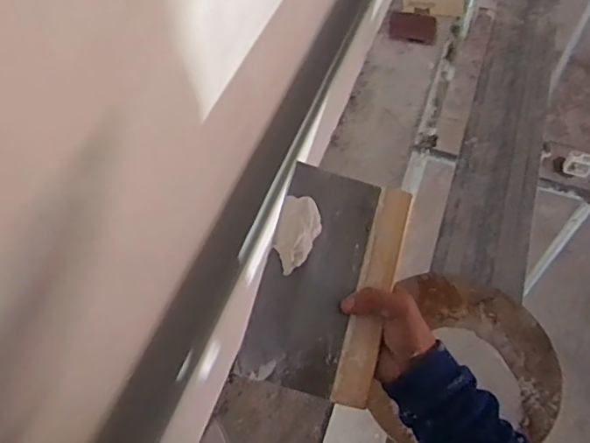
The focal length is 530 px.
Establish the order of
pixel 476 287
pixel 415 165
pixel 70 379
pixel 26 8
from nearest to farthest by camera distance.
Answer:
pixel 26 8 → pixel 70 379 → pixel 476 287 → pixel 415 165

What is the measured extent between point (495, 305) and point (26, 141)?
4.606 feet

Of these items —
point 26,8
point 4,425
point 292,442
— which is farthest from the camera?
point 292,442

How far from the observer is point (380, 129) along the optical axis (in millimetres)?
974

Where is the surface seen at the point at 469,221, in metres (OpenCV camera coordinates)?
(0.576, -0.001, 1.740)

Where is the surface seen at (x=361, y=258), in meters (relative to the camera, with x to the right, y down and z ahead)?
(0.061, 0.034, 0.479)

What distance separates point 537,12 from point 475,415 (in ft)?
7.52

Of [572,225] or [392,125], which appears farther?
[572,225]

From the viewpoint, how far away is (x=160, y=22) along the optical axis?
548 mm

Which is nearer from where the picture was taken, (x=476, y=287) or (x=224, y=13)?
(x=224, y=13)

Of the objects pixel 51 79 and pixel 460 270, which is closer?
pixel 51 79

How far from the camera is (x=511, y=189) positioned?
1.83 meters

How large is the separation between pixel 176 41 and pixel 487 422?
492 millimetres

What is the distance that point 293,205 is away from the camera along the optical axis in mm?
464

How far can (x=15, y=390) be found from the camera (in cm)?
48.1

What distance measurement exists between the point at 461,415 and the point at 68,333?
395mm

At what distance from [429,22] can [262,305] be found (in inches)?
35.22

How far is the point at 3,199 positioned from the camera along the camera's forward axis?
1.436ft

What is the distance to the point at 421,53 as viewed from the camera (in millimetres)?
1065

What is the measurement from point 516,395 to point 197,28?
1280 mm

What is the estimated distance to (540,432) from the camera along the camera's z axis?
54.99 inches

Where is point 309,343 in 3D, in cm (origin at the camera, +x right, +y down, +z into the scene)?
(1.3, 10.6, 45.8)

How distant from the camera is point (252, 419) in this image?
0.67 metres
